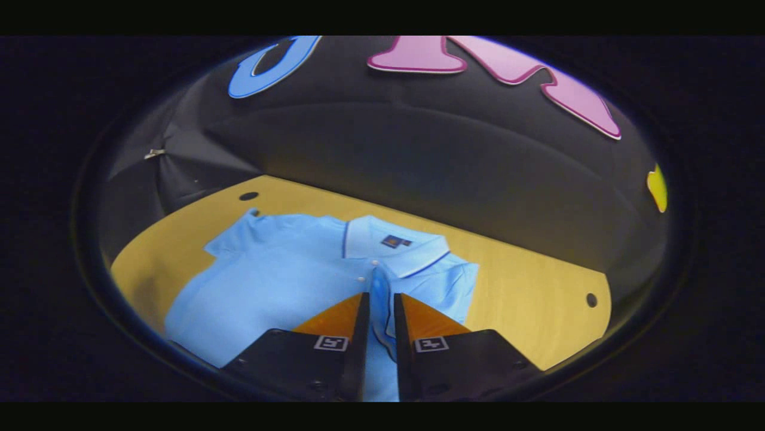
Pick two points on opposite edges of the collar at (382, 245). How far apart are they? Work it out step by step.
Physical size ≈ 15.8 cm
Edge pixels: (344, 235), (437, 261)
Size in the image = √((437 - 344)² + (261 - 235)²) = 97 px
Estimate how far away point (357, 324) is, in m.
0.091
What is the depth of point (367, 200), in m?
0.411
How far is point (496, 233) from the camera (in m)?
0.322
